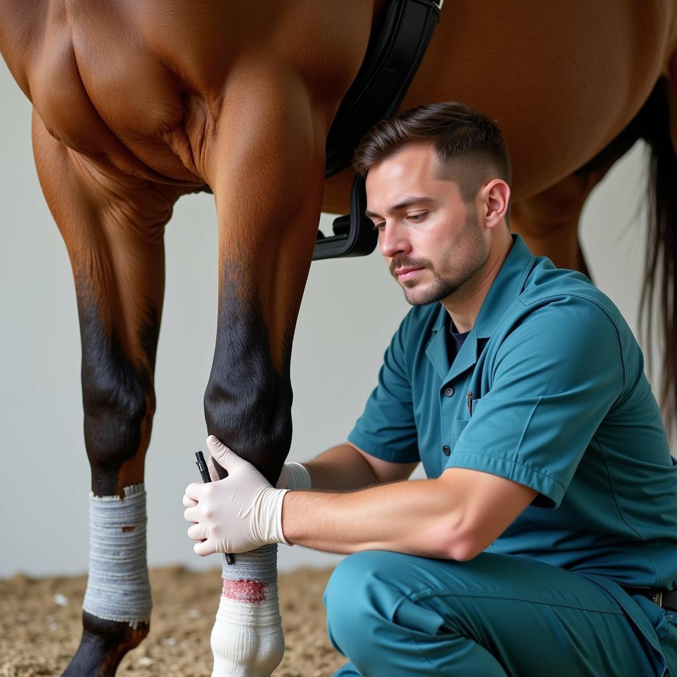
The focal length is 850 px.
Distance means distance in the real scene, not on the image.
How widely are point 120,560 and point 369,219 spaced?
636 mm

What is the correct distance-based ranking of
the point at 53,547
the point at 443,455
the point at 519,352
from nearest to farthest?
the point at 519,352 < the point at 443,455 < the point at 53,547

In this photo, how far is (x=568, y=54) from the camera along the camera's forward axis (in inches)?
51.5

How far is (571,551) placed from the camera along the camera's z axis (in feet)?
3.52

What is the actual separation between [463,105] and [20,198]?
179cm

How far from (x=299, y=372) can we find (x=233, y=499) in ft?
5.33

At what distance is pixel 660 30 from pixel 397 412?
31.0 inches

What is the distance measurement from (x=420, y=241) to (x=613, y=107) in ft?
1.91

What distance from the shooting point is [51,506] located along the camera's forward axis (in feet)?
8.41

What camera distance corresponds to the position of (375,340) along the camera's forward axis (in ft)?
8.63

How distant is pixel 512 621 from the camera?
94cm

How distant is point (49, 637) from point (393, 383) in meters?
1.06

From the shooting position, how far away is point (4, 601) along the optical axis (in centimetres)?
225

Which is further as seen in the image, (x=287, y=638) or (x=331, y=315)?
(x=331, y=315)

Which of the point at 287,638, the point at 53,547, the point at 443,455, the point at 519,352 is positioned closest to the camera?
the point at 519,352

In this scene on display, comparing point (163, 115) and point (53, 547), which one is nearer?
point (163, 115)

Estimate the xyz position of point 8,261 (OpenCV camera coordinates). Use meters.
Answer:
(-0.98, -0.23, 2.51)

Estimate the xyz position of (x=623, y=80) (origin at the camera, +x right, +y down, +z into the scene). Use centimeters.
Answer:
(48, -43, 143)

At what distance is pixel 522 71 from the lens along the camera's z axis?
1273 millimetres

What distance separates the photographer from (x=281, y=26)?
964 mm

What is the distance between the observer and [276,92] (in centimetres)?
96

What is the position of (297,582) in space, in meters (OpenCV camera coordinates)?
(-0.12, 0.71, 2.46)
